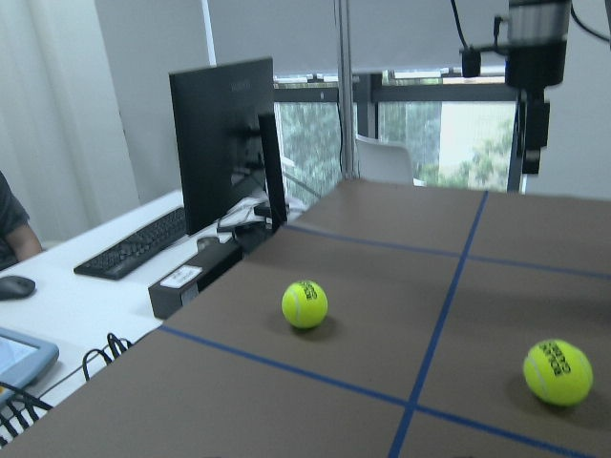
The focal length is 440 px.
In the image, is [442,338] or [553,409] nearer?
[553,409]

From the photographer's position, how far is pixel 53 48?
2170 mm

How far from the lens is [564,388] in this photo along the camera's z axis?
0.542 metres

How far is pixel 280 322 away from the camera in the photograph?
2.498 ft

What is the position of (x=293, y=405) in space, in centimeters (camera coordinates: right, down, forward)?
(-1.7, 24.4, 61.6)

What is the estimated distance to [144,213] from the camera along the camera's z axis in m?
1.568

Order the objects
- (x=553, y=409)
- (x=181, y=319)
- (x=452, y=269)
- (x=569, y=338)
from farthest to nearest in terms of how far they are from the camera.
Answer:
(x=452, y=269) → (x=181, y=319) → (x=569, y=338) → (x=553, y=409)

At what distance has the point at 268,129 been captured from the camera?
42.77 inches

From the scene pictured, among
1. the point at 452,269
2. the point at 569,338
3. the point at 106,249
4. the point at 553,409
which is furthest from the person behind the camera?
the point at 106,249

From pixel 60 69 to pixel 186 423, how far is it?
2.194 meters

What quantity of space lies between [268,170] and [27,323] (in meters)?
0.646

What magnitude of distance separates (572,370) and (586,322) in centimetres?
21.1

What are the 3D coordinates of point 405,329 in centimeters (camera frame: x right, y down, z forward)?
(16.4, 16.3, 73.0)

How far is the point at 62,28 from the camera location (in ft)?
6.961

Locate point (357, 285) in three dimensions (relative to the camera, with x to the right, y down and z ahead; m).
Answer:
(0.099, 0.105, 0.844)

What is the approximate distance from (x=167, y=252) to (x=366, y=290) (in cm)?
74.5

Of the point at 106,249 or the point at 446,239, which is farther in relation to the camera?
the point at 106,249

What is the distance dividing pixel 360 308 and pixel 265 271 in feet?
0.747

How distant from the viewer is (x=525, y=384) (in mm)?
619

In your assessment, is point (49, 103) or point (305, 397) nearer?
point (305, 397)

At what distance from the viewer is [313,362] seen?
675mm

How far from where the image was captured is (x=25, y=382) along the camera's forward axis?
0.755m

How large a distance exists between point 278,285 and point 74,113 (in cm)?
190.6
